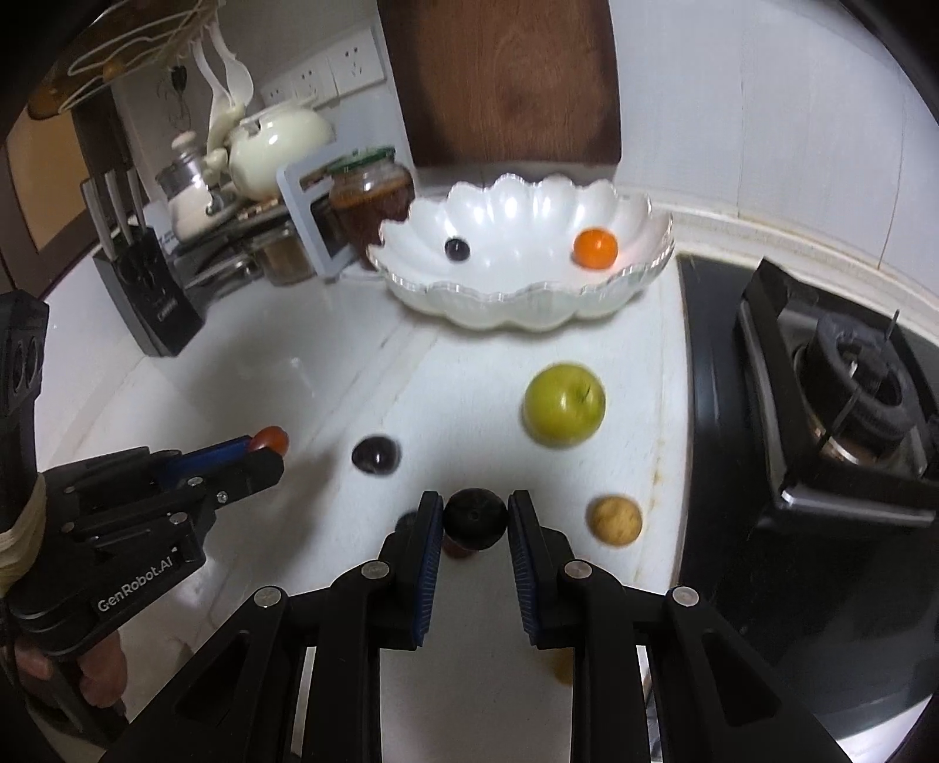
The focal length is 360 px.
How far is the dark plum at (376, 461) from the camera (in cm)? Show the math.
Real size ≈ 2.6 cm
Edge pixels: (376, 434), (376, 476)
Apparent size = 476 - 434 = 42 px
Distance from the camera = focal length × real size / apparent size = 360 × 2.6 / 42 = 22.3 cm
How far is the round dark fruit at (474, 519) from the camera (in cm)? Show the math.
Real size ≈ 2.2 cm
Edge pixels: (472, 550), (478, 488)
Apparent size = √((478 - 472)² + (550 - 488)²) = 62 px
Distance from the camera = focal length × real size / apparent size = 360 × 2.2 / 62 = 12.8 cm
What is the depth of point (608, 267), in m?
0.320
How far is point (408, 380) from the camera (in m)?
0.282
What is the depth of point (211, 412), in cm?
31.1
